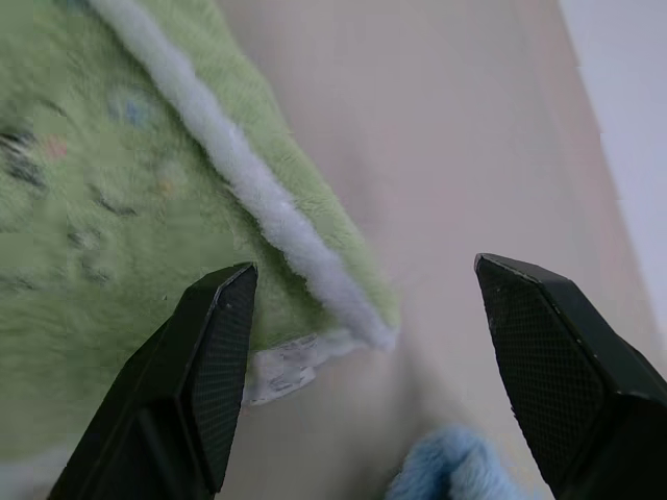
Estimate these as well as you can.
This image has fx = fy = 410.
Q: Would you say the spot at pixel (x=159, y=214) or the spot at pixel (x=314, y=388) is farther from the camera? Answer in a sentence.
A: The spot at pixel (x=314, y=388) sits farther back.
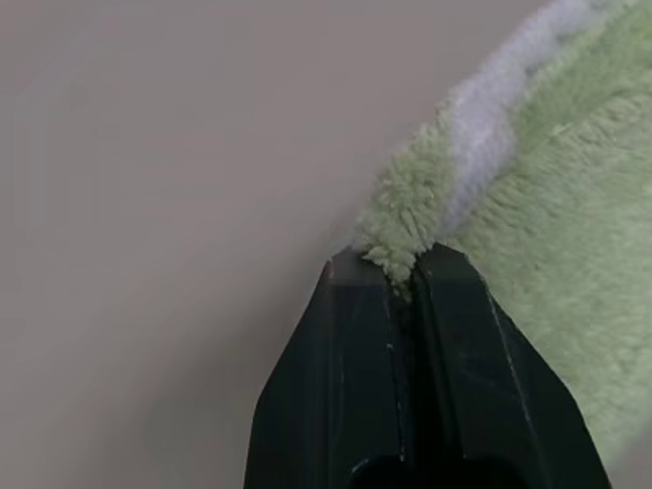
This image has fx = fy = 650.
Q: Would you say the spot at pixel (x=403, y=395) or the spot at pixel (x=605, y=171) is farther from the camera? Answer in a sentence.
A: The spot at pixel (x=605, y=171) sits farther back.
